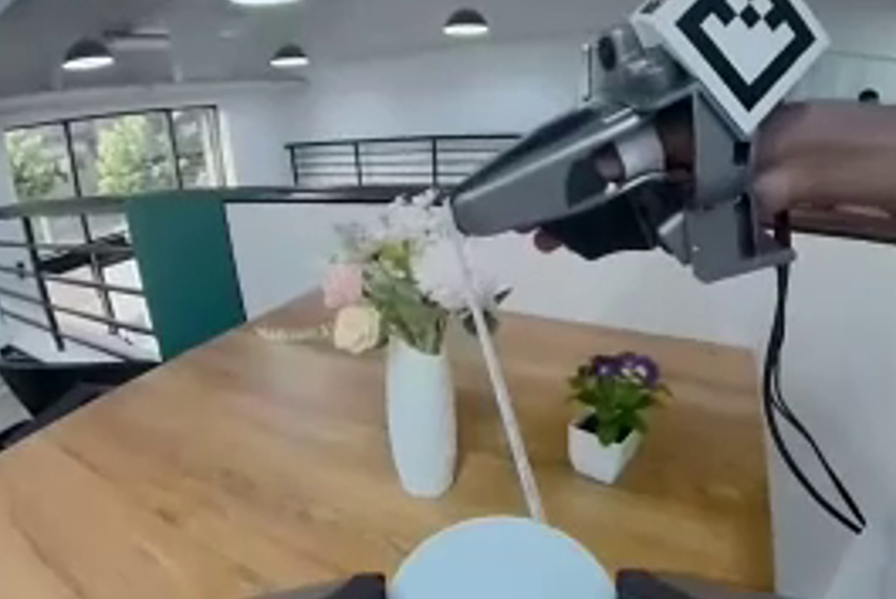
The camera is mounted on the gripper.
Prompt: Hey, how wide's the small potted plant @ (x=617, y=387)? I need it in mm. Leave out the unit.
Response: 92

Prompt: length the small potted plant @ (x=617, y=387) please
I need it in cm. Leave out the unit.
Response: 14.4

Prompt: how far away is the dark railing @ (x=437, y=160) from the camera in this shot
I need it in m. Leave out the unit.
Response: 6.948

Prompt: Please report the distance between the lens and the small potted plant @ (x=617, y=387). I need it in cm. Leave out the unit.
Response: 53.5

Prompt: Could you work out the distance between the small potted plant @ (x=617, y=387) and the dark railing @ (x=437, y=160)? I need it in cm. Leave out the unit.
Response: 694.3

